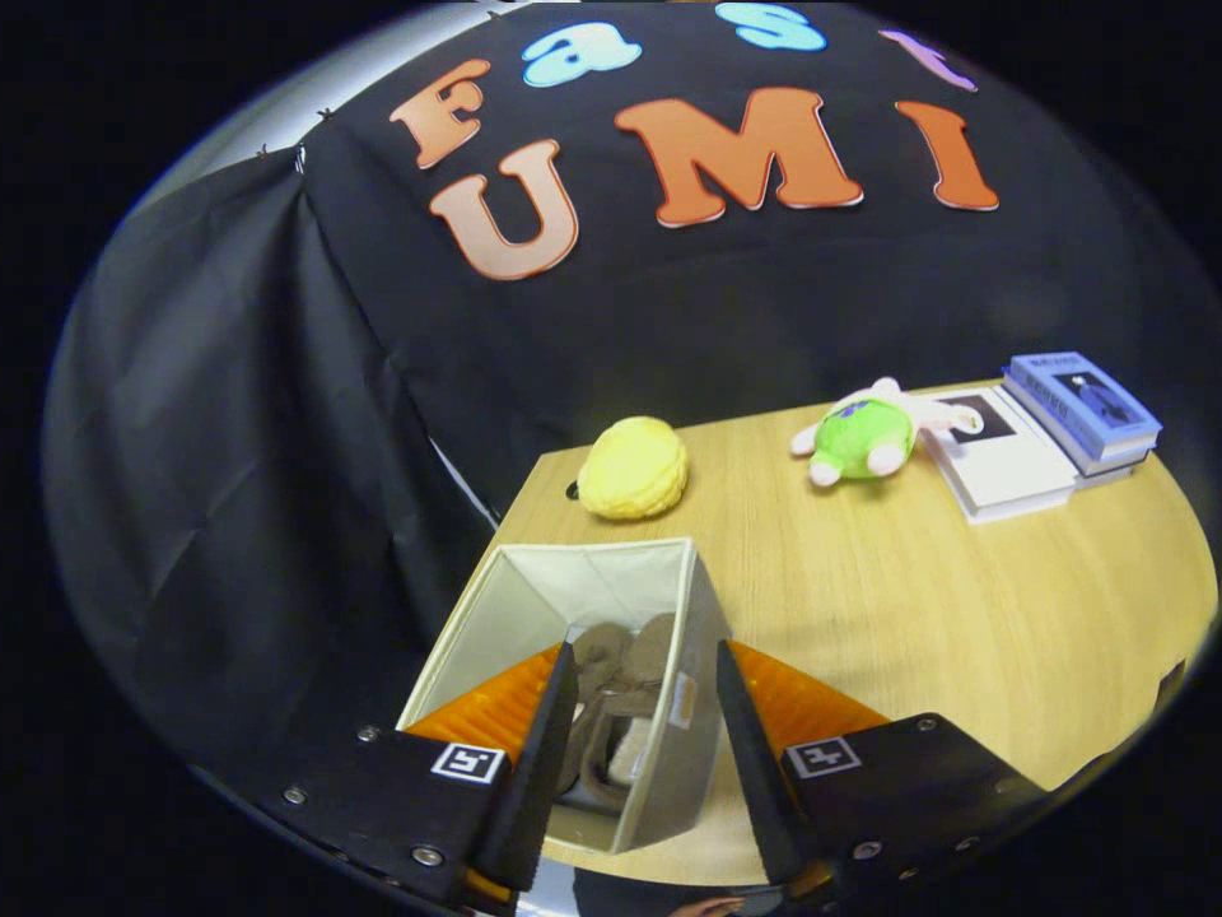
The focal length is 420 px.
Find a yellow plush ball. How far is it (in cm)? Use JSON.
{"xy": [635, 469], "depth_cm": 53.4}
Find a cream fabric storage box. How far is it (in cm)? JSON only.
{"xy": [532, 610], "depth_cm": 37.2}
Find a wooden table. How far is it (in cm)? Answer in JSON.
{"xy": [940, 610], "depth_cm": 32.1}
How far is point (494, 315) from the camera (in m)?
0.763
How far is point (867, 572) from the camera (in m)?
0.396
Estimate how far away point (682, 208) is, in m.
0.554
